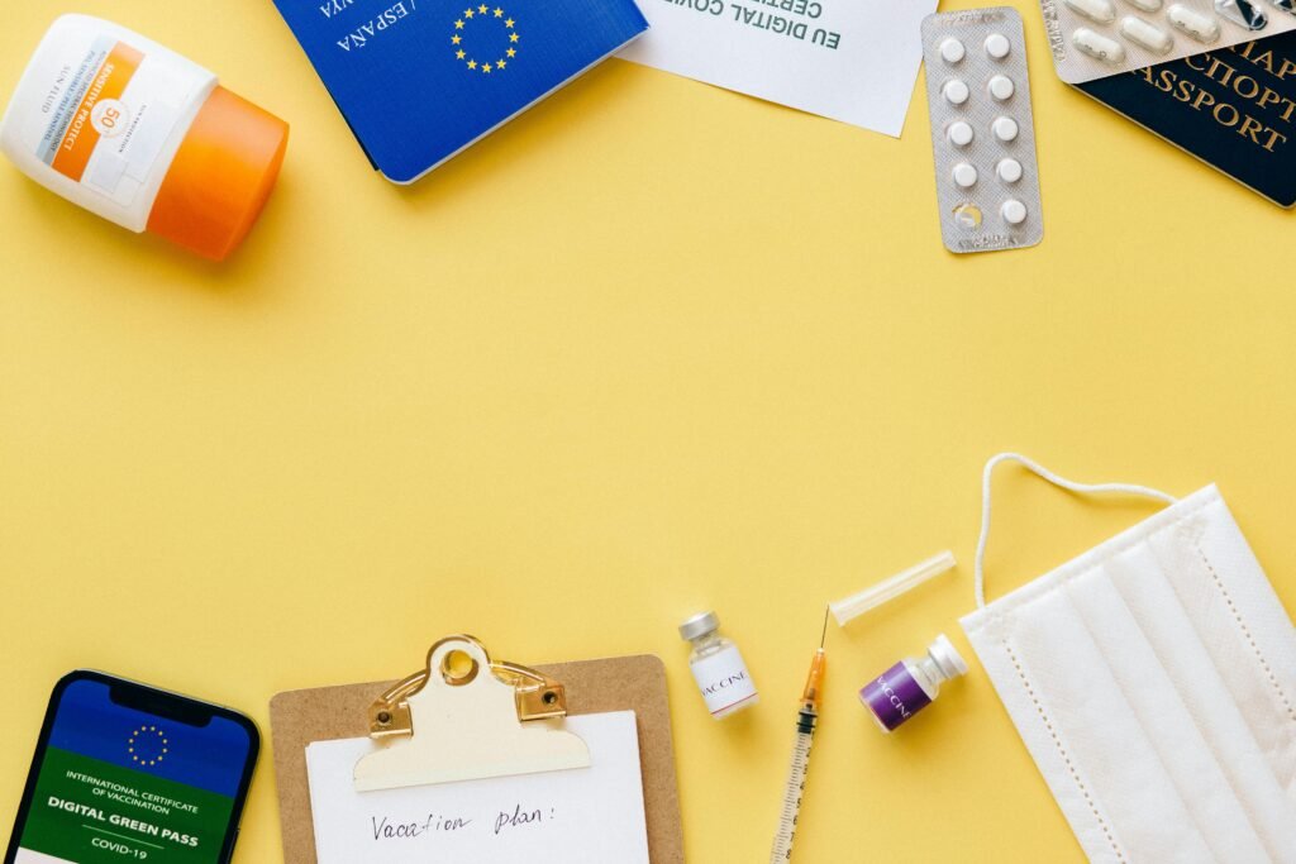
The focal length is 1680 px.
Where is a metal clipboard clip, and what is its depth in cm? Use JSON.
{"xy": [467, 721], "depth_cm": 55.2}
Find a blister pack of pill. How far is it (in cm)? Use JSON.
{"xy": [982, 130], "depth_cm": 56.4}
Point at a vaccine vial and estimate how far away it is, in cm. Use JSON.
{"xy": [911, 685], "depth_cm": 54.8}
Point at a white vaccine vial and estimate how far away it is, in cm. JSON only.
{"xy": [718, 667], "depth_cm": 54.9}
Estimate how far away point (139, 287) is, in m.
0.562
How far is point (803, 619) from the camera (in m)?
0.563
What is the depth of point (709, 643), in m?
0.556
